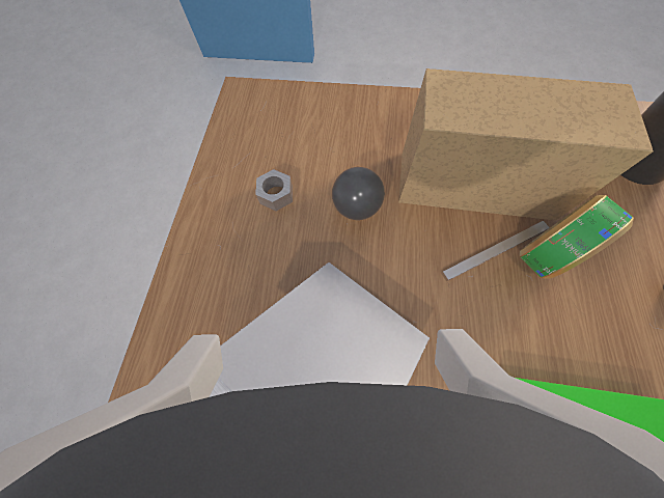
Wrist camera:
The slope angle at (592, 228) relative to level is 22 deg.
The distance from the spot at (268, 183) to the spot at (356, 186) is 11.5 cm.
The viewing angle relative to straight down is 23 deg.
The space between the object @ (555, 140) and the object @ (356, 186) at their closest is 2.1 cm.
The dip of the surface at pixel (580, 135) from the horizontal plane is 0 deg.
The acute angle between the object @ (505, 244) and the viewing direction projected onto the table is 67 deg.
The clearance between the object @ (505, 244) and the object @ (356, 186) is 9.2 cm.
